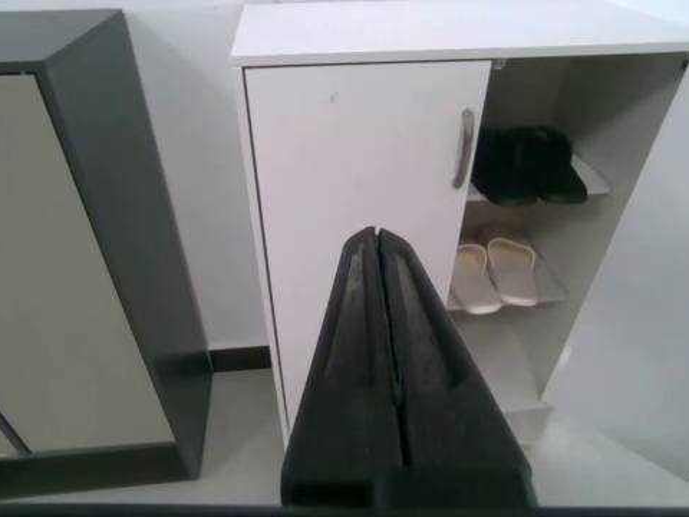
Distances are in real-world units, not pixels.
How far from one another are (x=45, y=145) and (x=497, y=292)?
640 mm

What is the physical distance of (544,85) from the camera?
0.77 m

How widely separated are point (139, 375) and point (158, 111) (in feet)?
1.32

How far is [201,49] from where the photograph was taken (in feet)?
2.21

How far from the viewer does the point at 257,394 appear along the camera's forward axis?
3.358ft

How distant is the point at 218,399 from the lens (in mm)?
1010

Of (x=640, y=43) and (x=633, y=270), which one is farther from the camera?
(x=633, y=270)

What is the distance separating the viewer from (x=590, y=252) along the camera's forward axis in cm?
68.8

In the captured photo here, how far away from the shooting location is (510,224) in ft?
2.95

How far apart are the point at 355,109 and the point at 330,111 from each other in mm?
25

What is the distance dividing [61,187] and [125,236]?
4.69 inches

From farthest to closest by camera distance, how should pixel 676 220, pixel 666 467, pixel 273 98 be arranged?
pixel 666 467
pixel 676 220
pixel 273 98

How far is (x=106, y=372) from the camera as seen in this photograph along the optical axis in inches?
26.03

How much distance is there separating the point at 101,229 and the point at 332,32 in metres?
0.34

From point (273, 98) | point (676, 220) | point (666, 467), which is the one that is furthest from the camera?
point (666, 467)

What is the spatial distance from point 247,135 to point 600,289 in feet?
1.77

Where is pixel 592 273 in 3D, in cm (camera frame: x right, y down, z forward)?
(36.3, 2.2, 68.2)

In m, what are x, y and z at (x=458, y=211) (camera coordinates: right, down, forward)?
(0.138, -0.056, 0.566)

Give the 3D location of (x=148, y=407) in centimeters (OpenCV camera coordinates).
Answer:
(-30.7, 23.3, 71.8)

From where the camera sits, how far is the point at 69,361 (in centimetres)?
63.8

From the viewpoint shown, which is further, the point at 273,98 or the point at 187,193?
the point at 187,193

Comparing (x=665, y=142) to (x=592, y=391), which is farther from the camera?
(x=592, y=391)

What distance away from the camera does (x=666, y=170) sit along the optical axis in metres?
0.56
